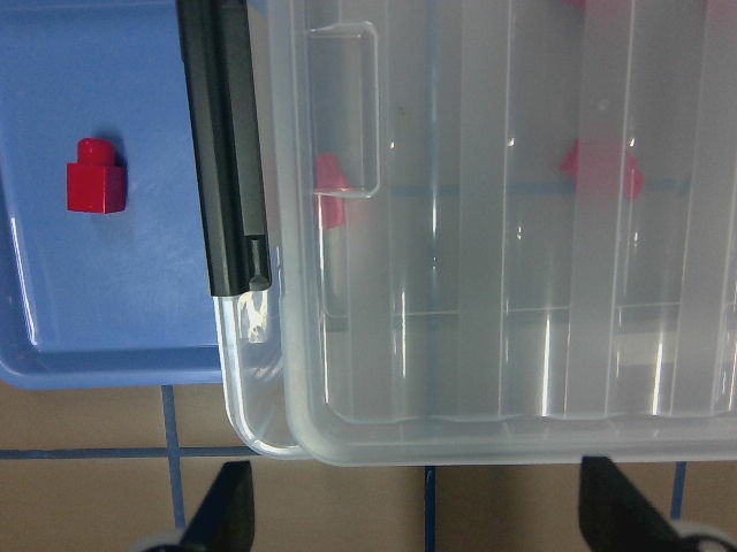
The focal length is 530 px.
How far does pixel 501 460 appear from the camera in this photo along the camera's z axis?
294 mm

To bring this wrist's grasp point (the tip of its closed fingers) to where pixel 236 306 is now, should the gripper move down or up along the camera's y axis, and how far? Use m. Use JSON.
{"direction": "up", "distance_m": 0.042}

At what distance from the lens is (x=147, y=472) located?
1.627 feet

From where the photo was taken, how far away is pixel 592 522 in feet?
0.45

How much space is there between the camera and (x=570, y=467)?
0.49 meters

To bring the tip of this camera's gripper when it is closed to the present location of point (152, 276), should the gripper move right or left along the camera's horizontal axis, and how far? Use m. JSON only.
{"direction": "left", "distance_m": 0.200}

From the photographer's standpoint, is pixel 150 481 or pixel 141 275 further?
pixel 150 481

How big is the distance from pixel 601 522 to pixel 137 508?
491 millimetres

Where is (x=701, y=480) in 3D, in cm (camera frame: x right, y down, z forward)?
(31.1, 19.1, 50.1)

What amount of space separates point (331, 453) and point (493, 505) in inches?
10.79

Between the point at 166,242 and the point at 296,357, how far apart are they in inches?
8.17

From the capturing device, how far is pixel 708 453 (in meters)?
0.30

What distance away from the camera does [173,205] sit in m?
0.45

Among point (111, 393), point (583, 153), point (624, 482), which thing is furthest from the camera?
point (111, 393)

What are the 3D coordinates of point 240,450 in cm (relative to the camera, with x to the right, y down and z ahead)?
(-12.1, 15.9, 49.2)

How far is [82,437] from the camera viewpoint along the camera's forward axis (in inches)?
19.23

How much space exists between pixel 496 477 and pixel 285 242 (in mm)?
328

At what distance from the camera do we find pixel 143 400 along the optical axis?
18.92 inches

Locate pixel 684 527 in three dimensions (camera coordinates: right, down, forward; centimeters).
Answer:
(29.5, 23.5, 50.1)

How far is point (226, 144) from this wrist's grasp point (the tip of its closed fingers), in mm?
188

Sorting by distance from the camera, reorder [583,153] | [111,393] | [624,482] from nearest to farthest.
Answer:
1. [624,482]
2. [583,153]
3. [111,393]

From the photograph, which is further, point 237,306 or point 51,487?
point 51,487

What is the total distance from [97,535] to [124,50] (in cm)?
44.2

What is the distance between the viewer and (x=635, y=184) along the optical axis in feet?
1.44

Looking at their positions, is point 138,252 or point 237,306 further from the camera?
point 138,252

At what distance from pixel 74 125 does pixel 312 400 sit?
1.013ft

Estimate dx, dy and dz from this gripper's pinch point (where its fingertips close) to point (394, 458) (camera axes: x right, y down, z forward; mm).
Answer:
(0, 41, 133)
